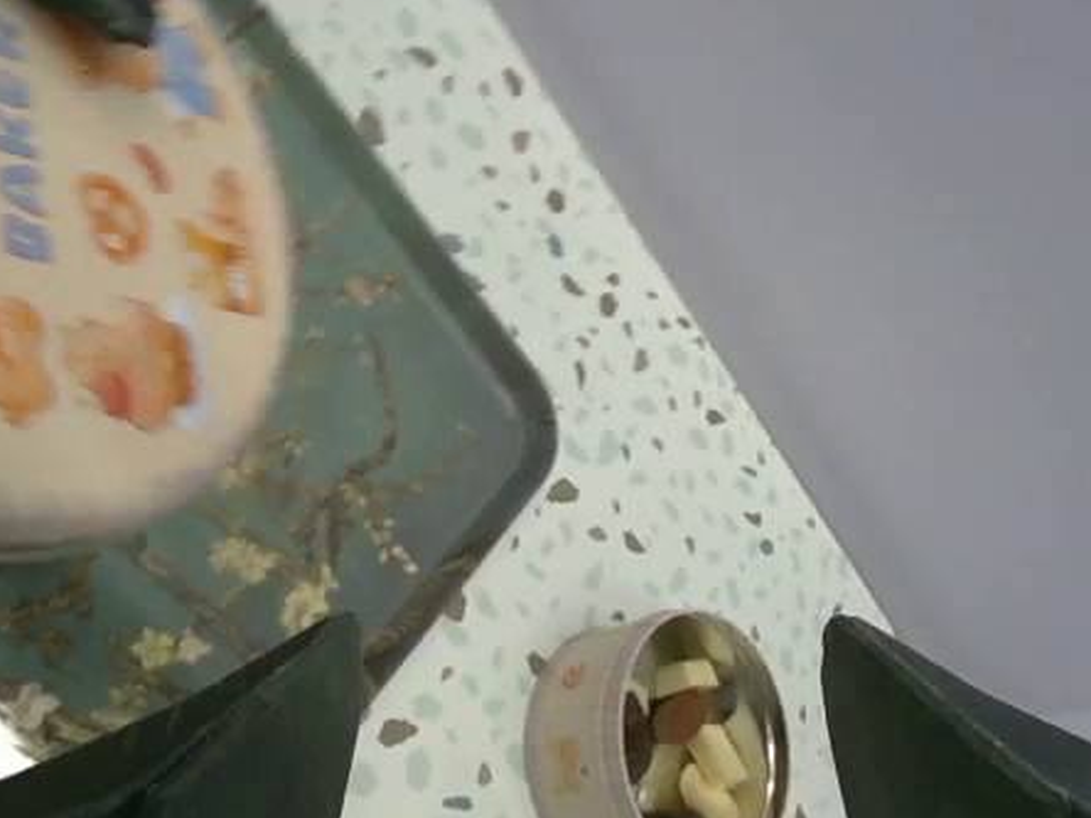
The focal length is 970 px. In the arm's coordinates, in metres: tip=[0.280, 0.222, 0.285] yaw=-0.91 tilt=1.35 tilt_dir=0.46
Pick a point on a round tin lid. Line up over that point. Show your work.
Round tin lid: at (43, 261)
Going straight down, the gripper lands at: (66, 794)
Error right in the image ≈ -0.077 m
Error up in the image ≈ 0.055 m
Image right, in the arm's axes = (cos(yaw), sin(yaw)) = (cos(-0.91), sin(-0.91)) = (0.614, -0.790)
Image up, in the arm's axes = (-sin(yaw), cos(yaw)) = (0.790, 0.614)
Move = error right · image right + error up · image up = -0.077 · (0.614, -0.790) + 0.055 · (0.790, 0.614) = (-0.004, 0.095) m
New position = tip + move = (0.280, 0.222) + (-0.004, 0.095) = (0.276, 0.317) m
Length of the move = √((-0.004)² + 0.095²) = 0.095 m
Lined up to begin with (within 0.02 m)? 0.095 ≥ 0.02, so no
